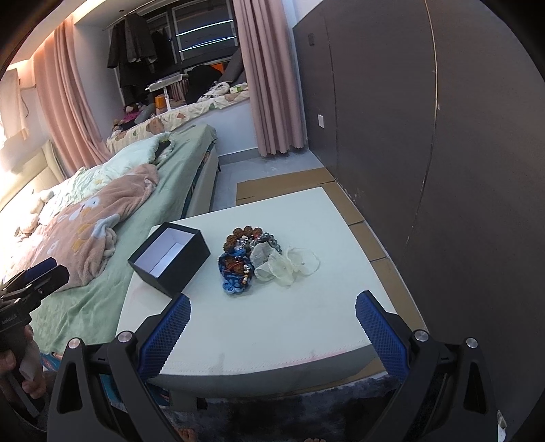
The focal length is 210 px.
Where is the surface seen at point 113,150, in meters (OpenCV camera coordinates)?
(-1.611, -0.839, 1.549)

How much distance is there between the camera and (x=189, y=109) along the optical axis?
1503 millimetres

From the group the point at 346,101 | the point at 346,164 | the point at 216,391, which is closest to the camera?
the point at 216,391

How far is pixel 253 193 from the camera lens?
1409mm

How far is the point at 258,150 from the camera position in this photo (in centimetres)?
185.3

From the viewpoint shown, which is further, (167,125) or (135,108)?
(135,108)

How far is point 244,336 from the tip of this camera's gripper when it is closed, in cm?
16.4

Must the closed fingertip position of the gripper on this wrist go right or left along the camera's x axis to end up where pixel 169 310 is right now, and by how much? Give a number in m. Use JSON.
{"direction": "left", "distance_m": 0.049}

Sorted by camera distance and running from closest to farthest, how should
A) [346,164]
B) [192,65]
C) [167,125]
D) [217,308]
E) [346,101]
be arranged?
1. [217,308]
2. [346,101]
3. [346,164]
4. [167,125]
5. [192,65]

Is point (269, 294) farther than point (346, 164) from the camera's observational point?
No

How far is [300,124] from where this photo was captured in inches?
64.27

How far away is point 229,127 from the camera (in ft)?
5.50

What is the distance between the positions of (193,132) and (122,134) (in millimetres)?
965

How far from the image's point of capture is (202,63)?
186.4cm

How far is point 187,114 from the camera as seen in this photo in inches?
59.92

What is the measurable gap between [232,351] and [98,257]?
424 mm

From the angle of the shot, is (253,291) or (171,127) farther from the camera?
(171,127)

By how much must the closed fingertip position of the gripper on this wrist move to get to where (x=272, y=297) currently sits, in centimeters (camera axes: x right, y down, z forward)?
(-0.1, 5.8, 16.5)

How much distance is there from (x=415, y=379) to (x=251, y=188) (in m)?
1.47

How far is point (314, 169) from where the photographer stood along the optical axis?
1538 mm

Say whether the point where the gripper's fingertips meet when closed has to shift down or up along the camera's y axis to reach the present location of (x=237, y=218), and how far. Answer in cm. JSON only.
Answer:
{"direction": "up", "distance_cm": 6.7}

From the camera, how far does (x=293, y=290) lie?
29.7 centimetres

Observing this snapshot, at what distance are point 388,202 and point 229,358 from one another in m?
0.81

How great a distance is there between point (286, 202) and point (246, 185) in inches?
43.83

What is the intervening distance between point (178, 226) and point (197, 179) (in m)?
0.79

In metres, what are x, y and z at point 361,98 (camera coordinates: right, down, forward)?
(0.391, -0.593, 0.723)

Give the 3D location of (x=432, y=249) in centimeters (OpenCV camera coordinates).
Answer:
(51.5, 5.5, 52.8)
